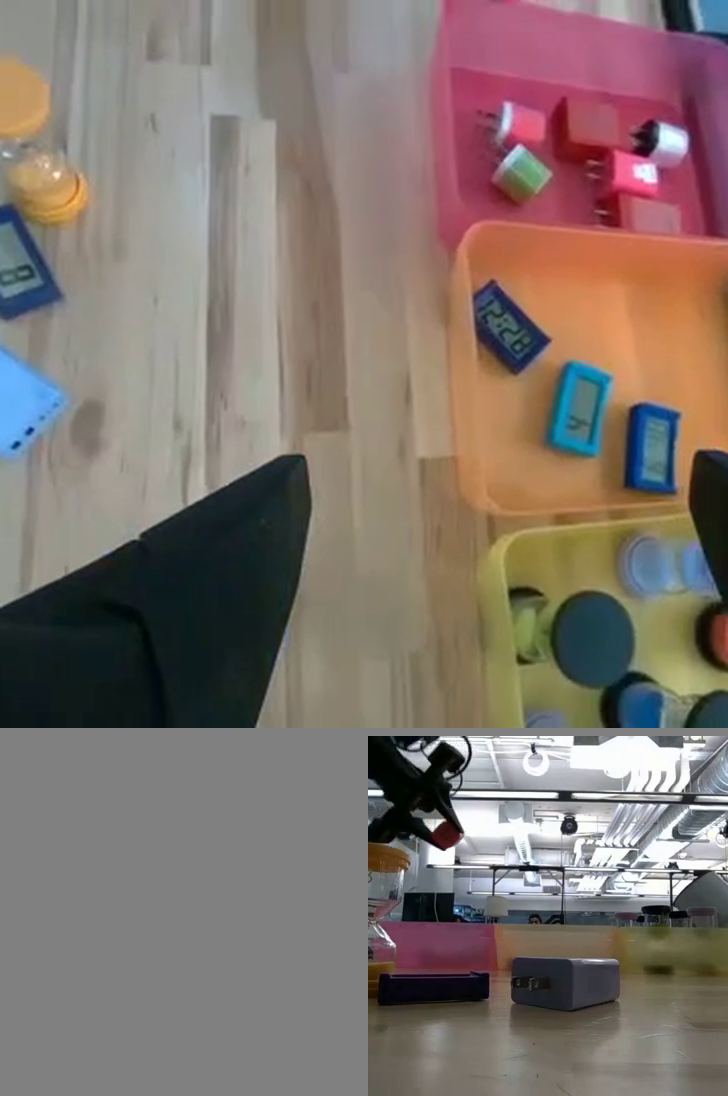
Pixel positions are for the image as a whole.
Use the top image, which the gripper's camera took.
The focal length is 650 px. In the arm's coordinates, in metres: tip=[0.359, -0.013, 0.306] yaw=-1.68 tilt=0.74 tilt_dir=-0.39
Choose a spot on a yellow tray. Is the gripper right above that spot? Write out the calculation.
Yellow tray: at (500, 589)
Going straight down, the gripper lands at: (340, 563)
Error right in the picture ≈ 0.085 m
Error up in the picture ≈ -0.015 m
Picture right, in the arm's axes = (cos(yaw), sin(yaw)) = (cos(-1.68), sin(-1.68)) = (-0.109, -0.994)
Picture up, in the arm's axes = (-sin(yaw), cos(yaw)) = (0.994, -0.109)
Move = error right · picture right + error up · picture up = 0.085 · (-0.109, -0.994) + (-0.015) · (0.994, -0.109) = (-0.024, -0.083) m
New position = tip + move = (0.359, -0.013) + (-0.024, -0.083) = (0.335, -0.096) m
Distance to move = √((-0.024)² + (-0.083)²) = 0.086 m
Lined up (within 0.02 m)? 0.086 ≥ 0.02, so no
